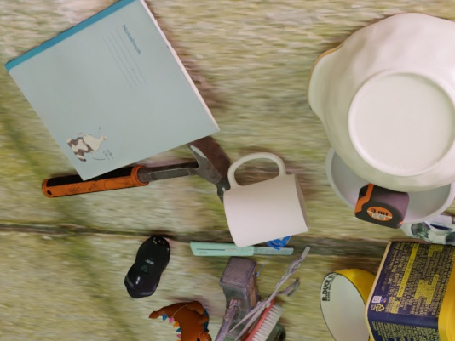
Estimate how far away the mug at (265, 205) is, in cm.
97.1
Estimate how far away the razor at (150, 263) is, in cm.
119.2
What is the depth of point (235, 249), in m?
1.118
